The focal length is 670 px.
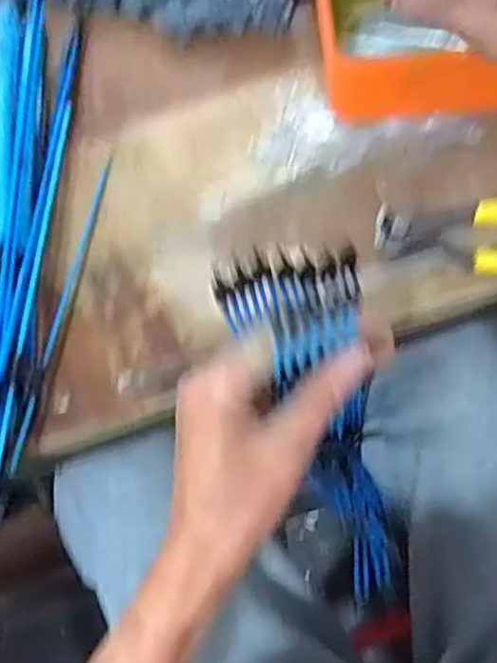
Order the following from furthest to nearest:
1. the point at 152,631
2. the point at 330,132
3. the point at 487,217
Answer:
the point at 330,132 → the point at 487,217 → the point at 152,631

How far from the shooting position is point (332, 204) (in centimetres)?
42.6

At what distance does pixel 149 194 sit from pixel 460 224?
7.42 inches

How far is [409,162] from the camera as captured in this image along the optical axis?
430mm

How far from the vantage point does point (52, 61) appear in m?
0.468

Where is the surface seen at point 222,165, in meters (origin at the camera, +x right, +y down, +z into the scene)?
(-0.013, -0.099, 0.443)

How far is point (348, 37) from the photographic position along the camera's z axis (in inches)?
18.10

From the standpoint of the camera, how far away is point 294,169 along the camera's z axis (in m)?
0.438

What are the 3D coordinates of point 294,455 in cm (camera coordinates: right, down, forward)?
(2.1, 5.6, 29.8)

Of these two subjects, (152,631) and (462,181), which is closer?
(152,631)

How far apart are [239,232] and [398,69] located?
0.140 meters

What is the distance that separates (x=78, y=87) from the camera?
18.54 inches

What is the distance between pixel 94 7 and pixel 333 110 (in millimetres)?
163

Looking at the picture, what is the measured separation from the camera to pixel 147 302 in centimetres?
41.9

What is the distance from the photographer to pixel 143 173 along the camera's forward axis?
0.444 meters

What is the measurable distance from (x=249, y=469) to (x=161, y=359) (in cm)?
13.0

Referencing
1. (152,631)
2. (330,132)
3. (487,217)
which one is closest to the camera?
(152,631)

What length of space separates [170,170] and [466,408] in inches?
9.30

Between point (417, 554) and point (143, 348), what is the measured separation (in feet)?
0.772

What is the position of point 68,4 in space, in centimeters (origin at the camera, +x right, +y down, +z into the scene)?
(-10.7, -19.7, 47.8)

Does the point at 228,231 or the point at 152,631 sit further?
the point at 228,231

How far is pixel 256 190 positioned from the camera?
1.432 feet
